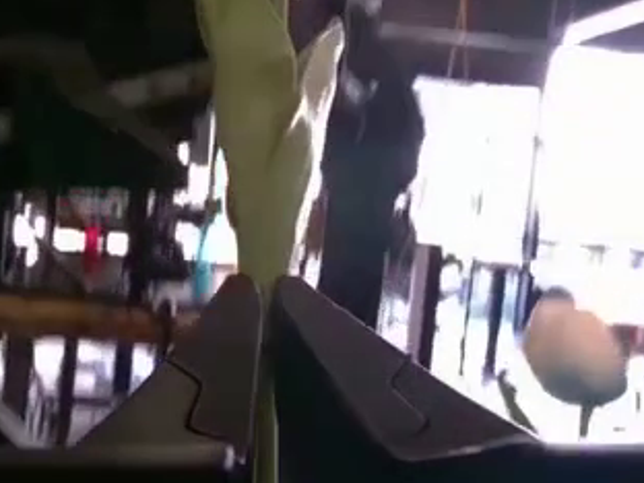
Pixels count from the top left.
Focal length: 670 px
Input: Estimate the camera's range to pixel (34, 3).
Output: Roughly 0.30 metres.
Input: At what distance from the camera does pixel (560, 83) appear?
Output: I'd estimate 4.67 metres.
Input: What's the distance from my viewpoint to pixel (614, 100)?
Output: Roughly 4.63 metres from the viewpoint.
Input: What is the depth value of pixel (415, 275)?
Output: Estimated at 4.31 metres.
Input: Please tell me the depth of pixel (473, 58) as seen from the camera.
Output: Approximately 4.75 metres.
